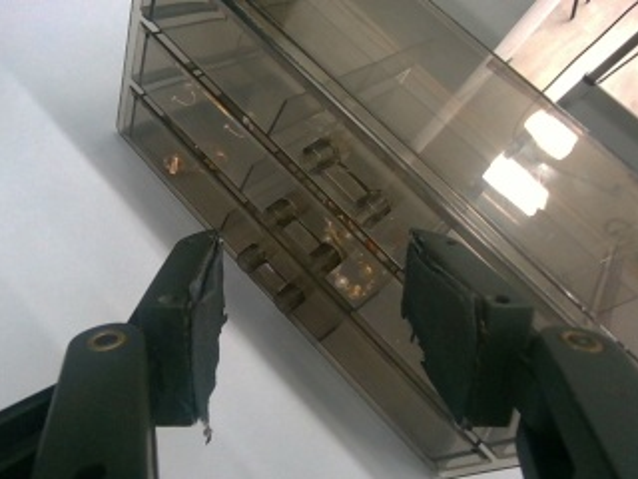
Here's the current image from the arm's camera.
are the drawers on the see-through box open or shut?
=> they look shut.
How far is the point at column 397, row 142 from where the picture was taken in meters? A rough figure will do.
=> I'd say 0.15 metres.
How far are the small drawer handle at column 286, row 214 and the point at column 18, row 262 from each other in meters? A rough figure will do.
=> Just about 0.11 metres.
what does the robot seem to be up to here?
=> probably reaching for a drawer handle
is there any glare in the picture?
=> yes, bright lights are reflecting off the shiny clear plastic on the right.
